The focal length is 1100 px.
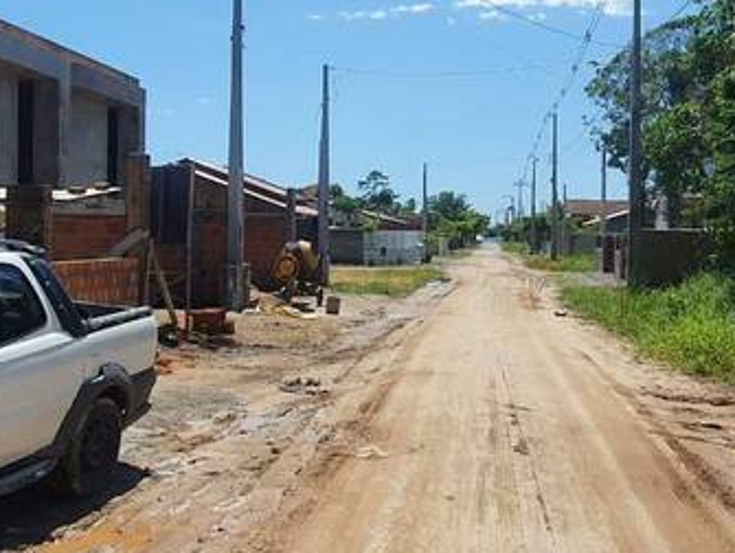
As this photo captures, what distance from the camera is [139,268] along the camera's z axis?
1833cm

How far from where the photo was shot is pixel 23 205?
14.8m

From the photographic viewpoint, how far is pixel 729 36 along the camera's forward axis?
107 ft

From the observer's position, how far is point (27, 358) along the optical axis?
6.76 meters

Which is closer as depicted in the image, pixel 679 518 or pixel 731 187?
pixel 679 518

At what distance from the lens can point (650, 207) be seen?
5916 cm

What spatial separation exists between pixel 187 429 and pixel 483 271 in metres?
52.8

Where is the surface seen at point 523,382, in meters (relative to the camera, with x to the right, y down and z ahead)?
(1.99, 1.36, 13.99)

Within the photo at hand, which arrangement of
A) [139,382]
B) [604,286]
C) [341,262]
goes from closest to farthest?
1. [139,382]
2. [604,286]
3. [341,262]

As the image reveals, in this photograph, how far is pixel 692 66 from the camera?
41.8 m

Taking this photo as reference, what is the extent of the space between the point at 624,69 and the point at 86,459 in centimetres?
4877

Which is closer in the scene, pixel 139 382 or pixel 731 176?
pixel 139 382

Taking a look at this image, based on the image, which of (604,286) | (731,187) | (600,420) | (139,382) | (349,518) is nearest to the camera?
(349,518)

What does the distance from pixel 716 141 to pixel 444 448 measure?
1425cm

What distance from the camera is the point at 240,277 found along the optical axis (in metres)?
24.5

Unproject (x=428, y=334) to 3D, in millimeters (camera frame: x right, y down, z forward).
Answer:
(1218, 1138, 21620)

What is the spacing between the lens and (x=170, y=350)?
17031mm

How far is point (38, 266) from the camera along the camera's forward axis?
745 cm

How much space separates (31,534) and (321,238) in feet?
92.3

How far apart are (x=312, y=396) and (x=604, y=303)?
59.0ft

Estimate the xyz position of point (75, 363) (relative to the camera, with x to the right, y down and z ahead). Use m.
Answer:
(-1.89, 0.56, 7.32)

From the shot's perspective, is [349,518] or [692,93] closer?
[349,518]

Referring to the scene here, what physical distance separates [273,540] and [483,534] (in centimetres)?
127
